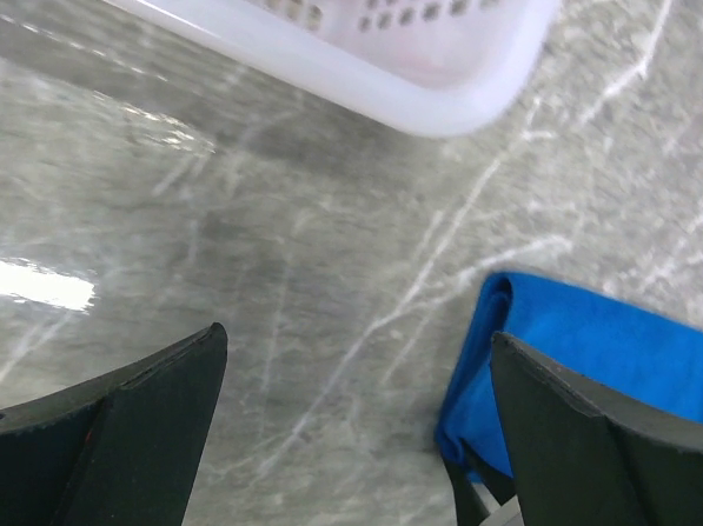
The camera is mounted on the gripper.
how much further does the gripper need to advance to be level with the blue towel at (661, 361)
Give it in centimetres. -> The blue towel lies ahead of the gripper tips, along the gripper axis, by 11.0 cm.
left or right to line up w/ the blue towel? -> Relative to the end effector, the blue towel falls on the right.
